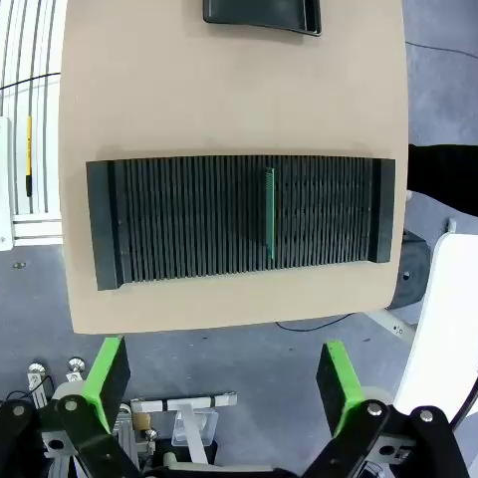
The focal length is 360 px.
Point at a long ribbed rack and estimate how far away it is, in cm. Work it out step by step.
Location: (178, 219)
Endpoints: (240, 155), (248, 272)
Size in pixels = sqrt((248 - 240)**2 + (272 - 155)**2) = 117 px
True size ~ 17.9 cm
Depth = focal length * true size / size in pixels = 360 * 17.9 / 117 = 55.1 cm
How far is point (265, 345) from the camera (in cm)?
166.7
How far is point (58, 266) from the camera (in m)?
1.37
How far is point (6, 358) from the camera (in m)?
1.40
